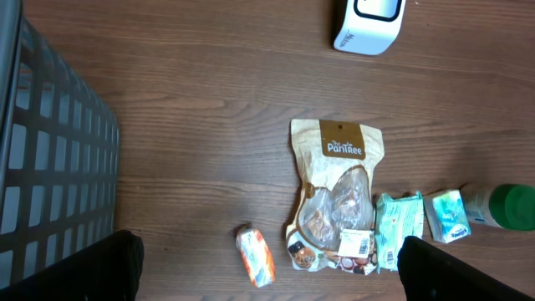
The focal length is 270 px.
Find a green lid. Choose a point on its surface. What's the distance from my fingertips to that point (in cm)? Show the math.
Where the fingertips would meet: at (265, 247), depth ≈ 9.5 cm
Green lid: at (512, 204), depth ≈ 38.0 cm
Forward = object depth - fingertip depth = 38.0 - 9.5 = 28.5 cm
Right of the fingertips ≈ 34.5 cm
Down from the fingertips ≈ 4.2 cm
Distance = √(forward² + right² + down²) = √(28.5² + 34.5² + 4.2²) = 44.9 cm
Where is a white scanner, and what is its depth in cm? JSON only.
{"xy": [370, 23], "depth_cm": 39.6}
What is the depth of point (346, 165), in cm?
39.3
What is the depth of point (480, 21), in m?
0.503
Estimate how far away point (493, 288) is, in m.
0.061
